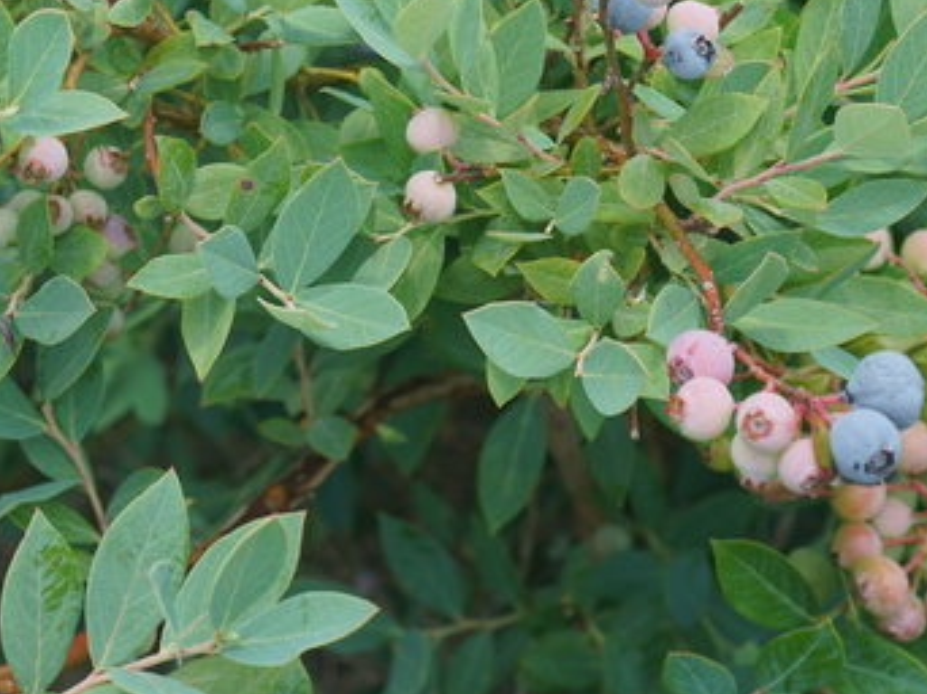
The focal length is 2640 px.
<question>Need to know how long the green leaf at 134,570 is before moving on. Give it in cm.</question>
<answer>Probably 3.6 centimetres.</answer>
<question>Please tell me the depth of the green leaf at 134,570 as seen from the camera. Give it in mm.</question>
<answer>It's about 463 millimetres away.</answer>
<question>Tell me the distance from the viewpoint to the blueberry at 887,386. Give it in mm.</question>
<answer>481 millimetres, roughly.</answer>
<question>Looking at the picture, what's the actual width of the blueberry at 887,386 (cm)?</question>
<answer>I'd say 1.4 centimetres.</answer>
